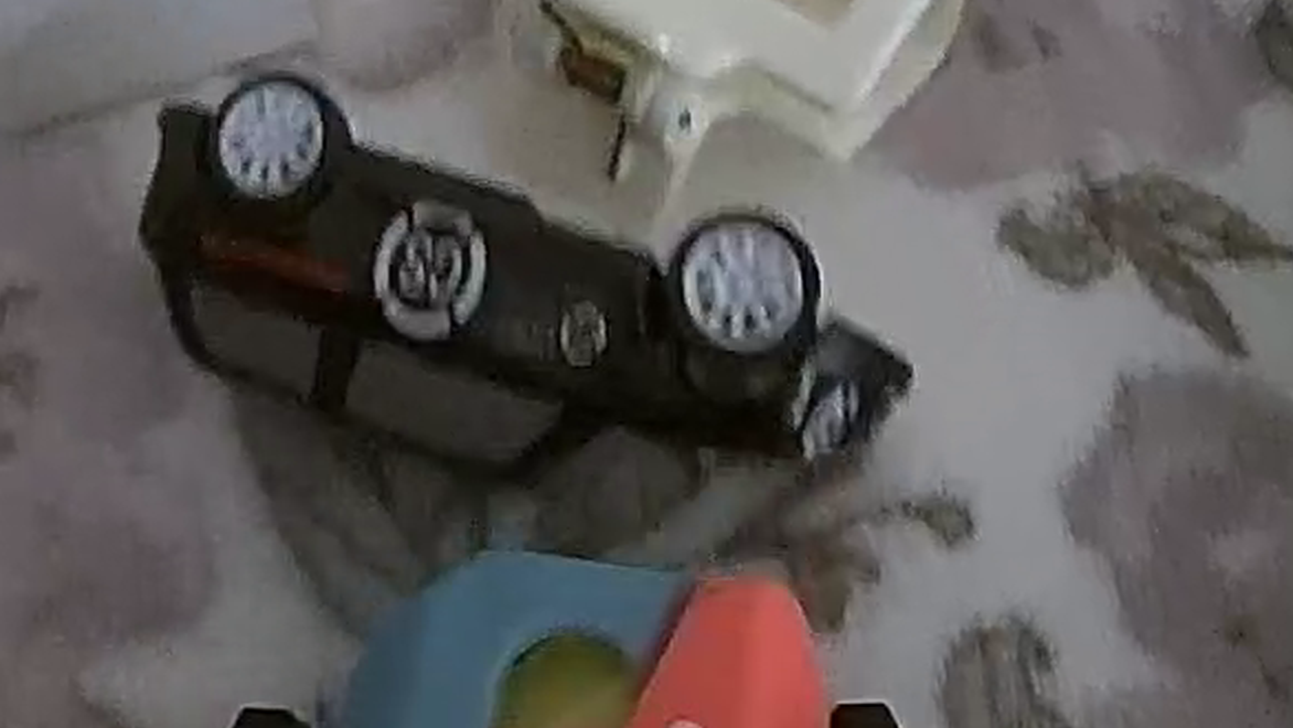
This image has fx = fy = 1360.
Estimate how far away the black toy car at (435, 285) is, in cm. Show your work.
Actual size ≈ 6.9 cm
Opposite edges: (147, 200), (881, 417)
Apparent size = √((881 − 147)² + (417 − 200)²) = 765 px
Distance = focal length × actual size / apparent size = 1360 × 6.9 / 765 = 12.3 cm
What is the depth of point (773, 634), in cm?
10.4
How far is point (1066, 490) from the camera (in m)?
0.136
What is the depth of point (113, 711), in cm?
12.9
